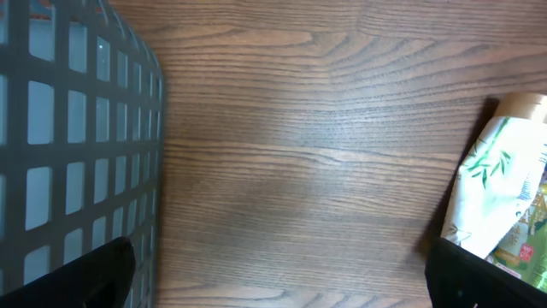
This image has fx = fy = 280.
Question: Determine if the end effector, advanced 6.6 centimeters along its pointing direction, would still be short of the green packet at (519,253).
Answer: Yes.

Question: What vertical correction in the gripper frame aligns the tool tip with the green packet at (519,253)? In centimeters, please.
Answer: down by 13.2

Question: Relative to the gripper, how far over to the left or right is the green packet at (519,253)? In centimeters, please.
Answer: right by 23.9

